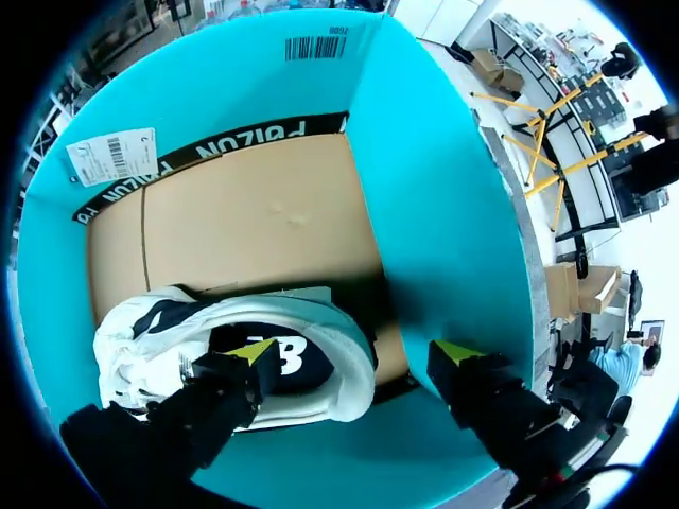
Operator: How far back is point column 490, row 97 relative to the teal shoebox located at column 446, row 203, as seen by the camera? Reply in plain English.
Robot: Behind the teal shoebox located at column 446, row 203, at a greater camera distance, sits point column 490, row 97, by 123.3 cm.
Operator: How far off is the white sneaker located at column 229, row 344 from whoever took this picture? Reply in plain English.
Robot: From where the picture was taken, the white sneaker located at column 229, row 344 is about 12.9 cm away.
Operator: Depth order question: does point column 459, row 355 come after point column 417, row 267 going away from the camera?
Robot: no
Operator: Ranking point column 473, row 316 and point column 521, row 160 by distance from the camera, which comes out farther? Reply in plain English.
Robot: Between point column 521, row 160 and point column 473, row 316, the one that lies farther from the camera is point column 521, row 160.
